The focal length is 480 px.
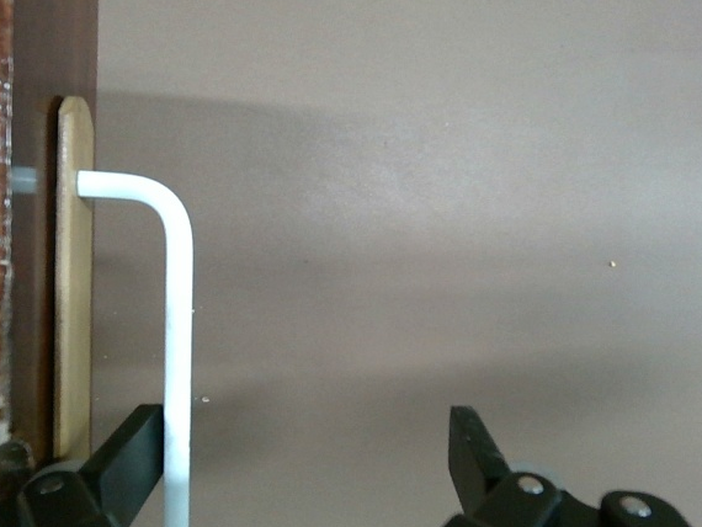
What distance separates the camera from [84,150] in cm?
13.3

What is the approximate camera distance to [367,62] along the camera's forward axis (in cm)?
31.7

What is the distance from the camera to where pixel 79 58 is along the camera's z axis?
0.463 ft

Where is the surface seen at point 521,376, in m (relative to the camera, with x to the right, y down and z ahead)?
(0.125, 0.082, 0.352)

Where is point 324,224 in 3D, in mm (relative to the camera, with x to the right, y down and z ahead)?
(-17, -25, 311)

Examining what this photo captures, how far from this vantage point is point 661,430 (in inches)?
15.26

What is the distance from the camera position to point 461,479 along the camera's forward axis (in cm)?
13.9

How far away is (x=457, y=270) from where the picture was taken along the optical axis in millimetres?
336

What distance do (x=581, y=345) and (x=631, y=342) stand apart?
0.154 ft

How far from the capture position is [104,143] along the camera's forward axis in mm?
274

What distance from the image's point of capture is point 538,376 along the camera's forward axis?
0.355m

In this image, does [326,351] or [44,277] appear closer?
[44,277]

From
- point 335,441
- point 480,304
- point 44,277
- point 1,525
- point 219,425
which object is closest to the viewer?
point 1,525

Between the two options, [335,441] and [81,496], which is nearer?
[81,496]

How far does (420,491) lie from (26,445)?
10.92 inches

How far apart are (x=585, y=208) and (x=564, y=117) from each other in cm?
7.0

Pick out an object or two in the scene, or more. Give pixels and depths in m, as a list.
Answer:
- handle (177,365): 0.132 m

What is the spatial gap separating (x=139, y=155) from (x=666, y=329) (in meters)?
0.412
